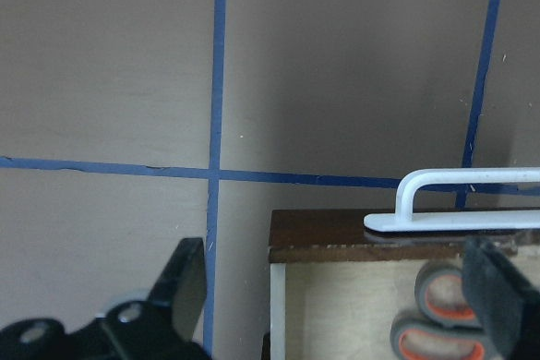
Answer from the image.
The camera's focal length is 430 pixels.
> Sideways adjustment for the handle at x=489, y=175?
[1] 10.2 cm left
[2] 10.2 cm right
[2]
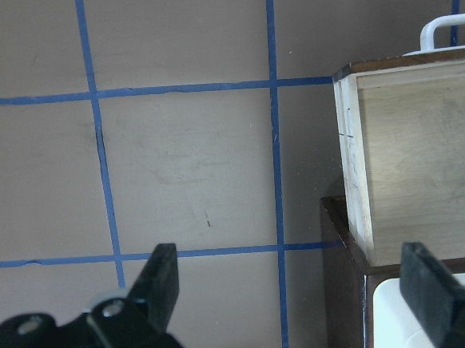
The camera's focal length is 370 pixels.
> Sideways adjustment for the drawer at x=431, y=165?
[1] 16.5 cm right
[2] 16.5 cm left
[1]
